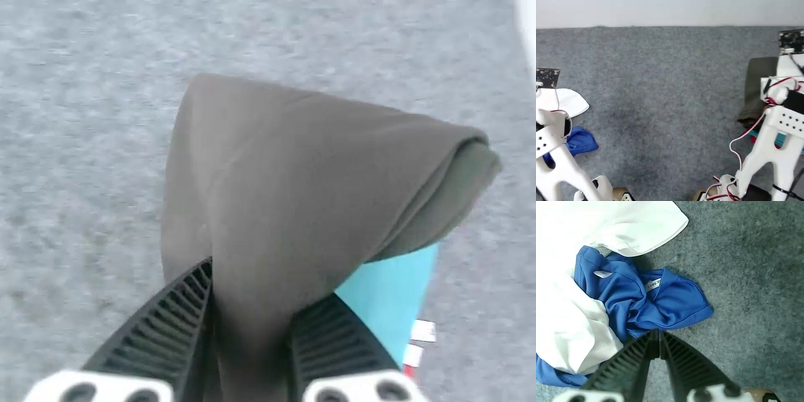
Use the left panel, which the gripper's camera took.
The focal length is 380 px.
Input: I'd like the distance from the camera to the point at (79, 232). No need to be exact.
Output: The point at (79, 232) sits about 26 centimetres away.
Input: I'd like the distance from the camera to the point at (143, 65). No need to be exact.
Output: The point at (143, 65) sits about 31 centimetres away.
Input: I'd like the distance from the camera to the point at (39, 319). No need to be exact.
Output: The point at (39, 319) sits about 24 centimetres away.
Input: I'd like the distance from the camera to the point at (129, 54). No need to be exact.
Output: The point at (129, 54) sits about 30 centimetres away.
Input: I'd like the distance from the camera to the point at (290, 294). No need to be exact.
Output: The point at (290, 294) sits about 11 centimetres away.
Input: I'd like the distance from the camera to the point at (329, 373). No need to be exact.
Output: The point at (329, 373) sits about 8 centimetres away.
